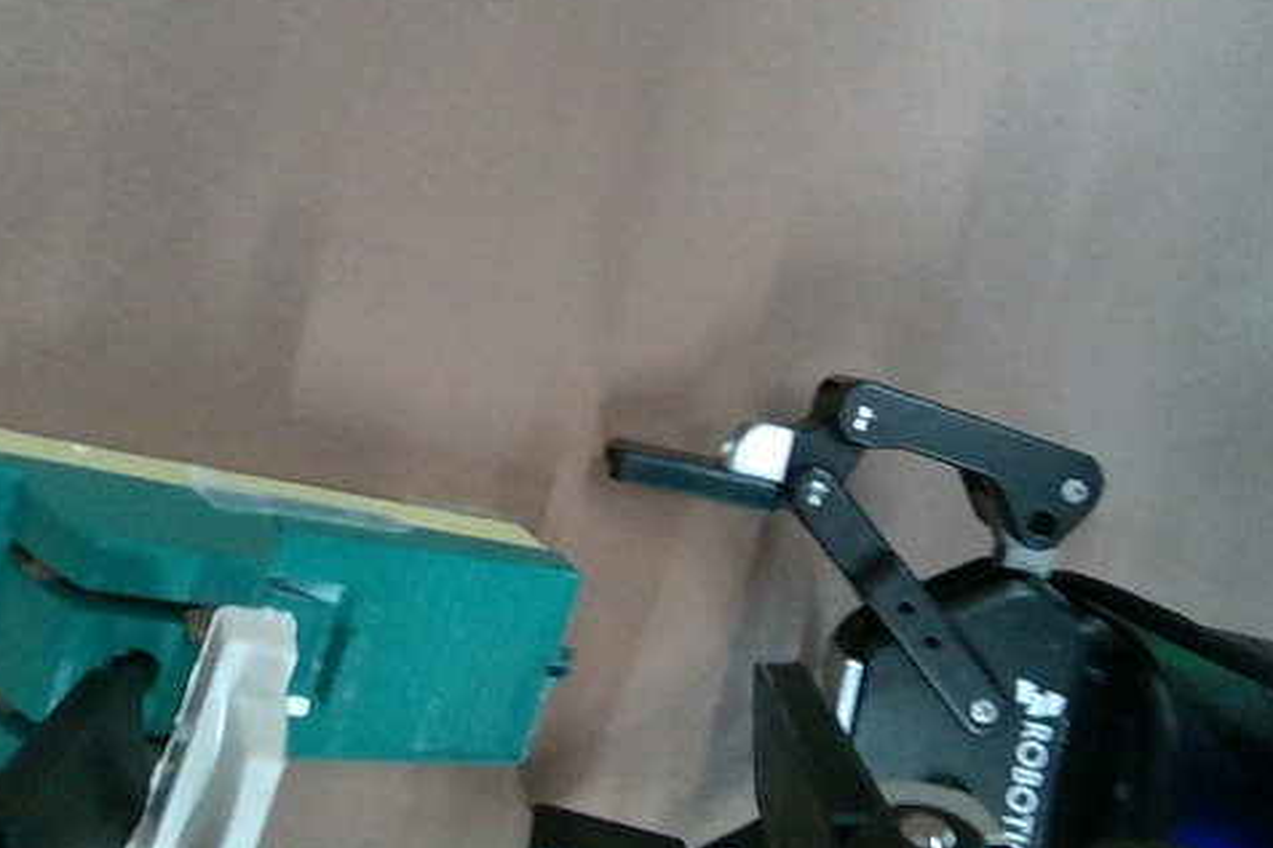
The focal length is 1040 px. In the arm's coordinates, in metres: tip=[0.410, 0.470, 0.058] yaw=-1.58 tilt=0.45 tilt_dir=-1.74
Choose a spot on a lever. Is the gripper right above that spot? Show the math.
Lever: at (220, 758)
Where the gripper would land: (394, 611)
Offset right in the image ≈ -0.038 m
Offset up in the image ≈ 0.008 m (as if seen from straight overhead; perspective puts the point's pixel below the landing spot)
Image right, in the arm's axes = (cos(yaw), sin(yaw)) = (cos(-1.58), sin(-1.58)) = (-0.009, -1.000)
Image up, in the arm's axes = (-sin(yaw), cos(yaw)) = (1.000, -0.009)
Move = offset right × image right + offset up × image up = -0.038 × (-0.009, -1.000) + 0.008 × (1.000, -0.009) = (0.008, 0.038) m
Goal = tip + move = (0.410, 0.470) + (0.008, 0.038) = (0.418, 0.508) m
Distance to move = √(0.008² + 0.038²) = 0.039 m
Lined up (within 0.02 m)? 0.039 ≥ 0.02, so no
